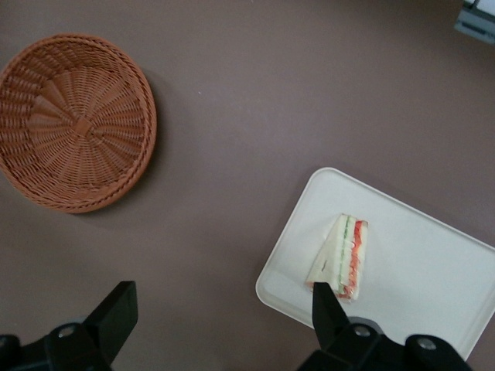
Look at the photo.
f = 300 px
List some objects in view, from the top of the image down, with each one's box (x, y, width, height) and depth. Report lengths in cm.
1. brown wicker basket: [0, 34, 156, 179], 53.2 cm
2. white rectangular tray: [256, 168, 239, 191], 51.0 cm
3. wrapped sandwich: [306, 214, 62, 87], 44.2 cm

